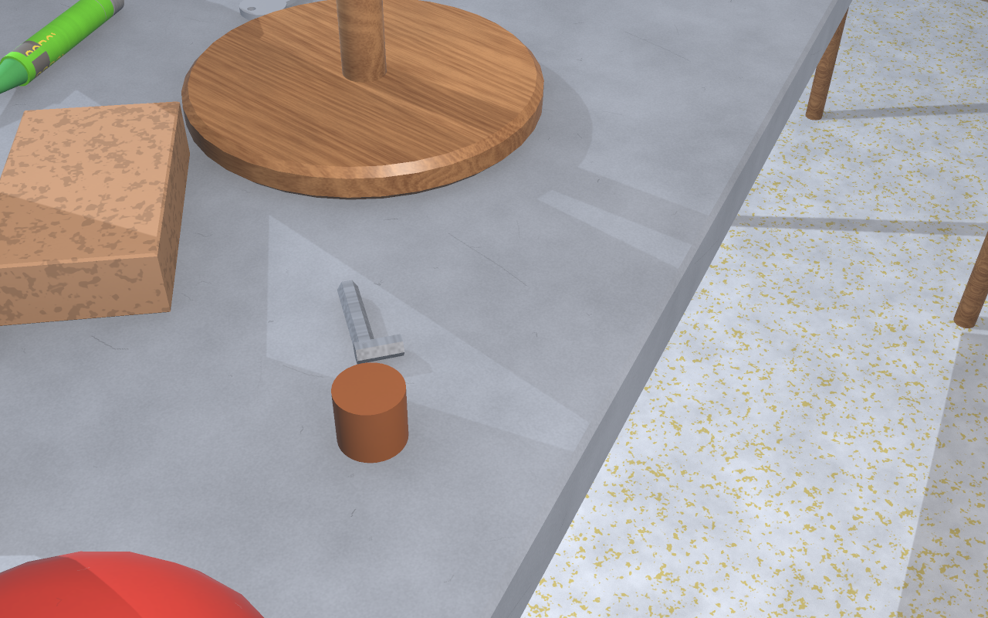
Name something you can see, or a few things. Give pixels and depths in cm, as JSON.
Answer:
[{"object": "key", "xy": [262, 7], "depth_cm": 49.7}, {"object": "cap", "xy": [370, 412], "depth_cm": 28.1}]

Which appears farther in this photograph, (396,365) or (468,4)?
(468,4)

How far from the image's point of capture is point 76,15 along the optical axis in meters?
0.467

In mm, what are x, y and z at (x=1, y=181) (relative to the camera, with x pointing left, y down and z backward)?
(161, -42, -351)

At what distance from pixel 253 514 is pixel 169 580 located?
97 mm

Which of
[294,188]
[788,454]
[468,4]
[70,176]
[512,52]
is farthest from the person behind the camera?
[788,454]

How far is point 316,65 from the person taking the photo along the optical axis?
43.4 cm

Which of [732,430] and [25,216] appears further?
[732,430]

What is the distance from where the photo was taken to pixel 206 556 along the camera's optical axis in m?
0.269

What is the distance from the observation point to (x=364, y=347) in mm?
319

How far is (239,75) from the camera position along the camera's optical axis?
1.399ft

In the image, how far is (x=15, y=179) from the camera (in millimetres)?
352

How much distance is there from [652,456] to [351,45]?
2.983 feet

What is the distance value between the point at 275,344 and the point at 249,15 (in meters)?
0.224

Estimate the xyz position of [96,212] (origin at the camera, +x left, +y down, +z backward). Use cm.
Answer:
(12.5, -3.1, -33.9)

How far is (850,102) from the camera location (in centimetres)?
187.7

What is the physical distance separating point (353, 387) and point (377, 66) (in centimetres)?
17.7

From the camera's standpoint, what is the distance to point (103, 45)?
1.554ft
